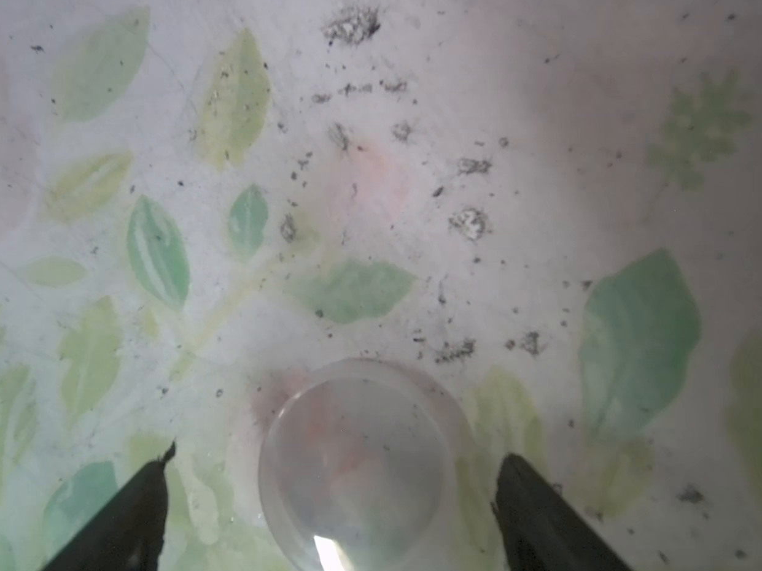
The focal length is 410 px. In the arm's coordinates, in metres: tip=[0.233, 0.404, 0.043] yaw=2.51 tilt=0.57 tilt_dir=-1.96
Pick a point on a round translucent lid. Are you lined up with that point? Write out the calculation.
Round translucent lid: at (358, 469)
Spot straight below the gripper: (346, 434)
Gap right in the image: about 0.004 m
Gap up in the image: about -0.009 m
Image right, in the arm's axes = (cos(yaw), sin(yaw)) = (cos(2.51), sin(2.51)) = (-0.807, 0.590)
Image up, in the arm's axes = (-sin(yaw), cos(yaw)) = (-0.590, -0.807)
Move = gap right * image right + gap up * image up = 0.004 * (-0.807, 0.590) + (-0.009) * (-0.590, -0.807) = (0.002, 0.010) m
Goal = tip + move = (0.233, 0.404) + (0.002, 0.010) = (0.235, 0.414) m
Distance to move = sqrt(0.002^2 + 0.010^2) = 0.010 m
Lined up (within 0.02 m)? 0.010 < 0.02, so yes
